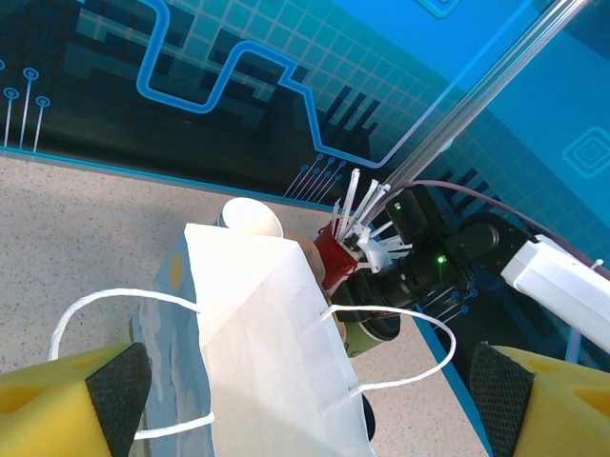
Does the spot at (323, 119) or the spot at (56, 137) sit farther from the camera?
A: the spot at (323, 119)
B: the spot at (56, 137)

A

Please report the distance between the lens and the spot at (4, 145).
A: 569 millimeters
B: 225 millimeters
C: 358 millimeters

A

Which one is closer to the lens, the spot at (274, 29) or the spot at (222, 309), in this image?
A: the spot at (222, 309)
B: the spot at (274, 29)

A

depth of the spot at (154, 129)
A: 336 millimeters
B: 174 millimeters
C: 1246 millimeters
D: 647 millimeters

D

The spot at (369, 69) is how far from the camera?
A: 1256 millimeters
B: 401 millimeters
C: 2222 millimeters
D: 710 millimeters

D

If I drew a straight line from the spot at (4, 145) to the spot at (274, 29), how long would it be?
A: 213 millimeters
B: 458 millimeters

B

